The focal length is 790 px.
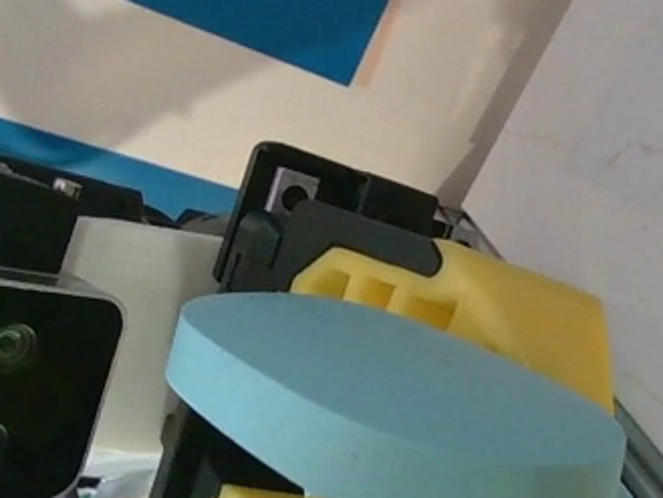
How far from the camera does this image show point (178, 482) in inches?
6.57

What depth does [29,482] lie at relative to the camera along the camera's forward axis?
15.1 centimetres

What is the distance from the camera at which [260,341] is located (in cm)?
8.9

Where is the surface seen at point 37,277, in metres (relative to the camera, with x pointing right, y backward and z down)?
(-0.053, -0.150, 0.005)

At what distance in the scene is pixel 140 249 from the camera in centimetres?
17.6

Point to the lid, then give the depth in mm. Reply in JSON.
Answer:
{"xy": [393, 412], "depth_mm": 75}

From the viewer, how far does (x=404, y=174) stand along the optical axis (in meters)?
0.764

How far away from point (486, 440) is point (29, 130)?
2.140ft

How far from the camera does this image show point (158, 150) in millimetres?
696

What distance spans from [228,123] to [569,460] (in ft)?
2.122

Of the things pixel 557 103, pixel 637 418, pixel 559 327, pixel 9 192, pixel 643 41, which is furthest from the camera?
pixel 557 103

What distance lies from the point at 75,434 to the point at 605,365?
0.098m

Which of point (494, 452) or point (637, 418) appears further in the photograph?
point (637, 418)

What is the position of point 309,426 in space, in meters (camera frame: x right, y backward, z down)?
(-0.002, -0.073, 0.016)

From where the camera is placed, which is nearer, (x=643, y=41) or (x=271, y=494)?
(x=271, y=494)

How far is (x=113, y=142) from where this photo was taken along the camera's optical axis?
0.684 meters

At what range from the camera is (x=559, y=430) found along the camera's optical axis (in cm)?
8.0

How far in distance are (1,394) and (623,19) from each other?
0.559m
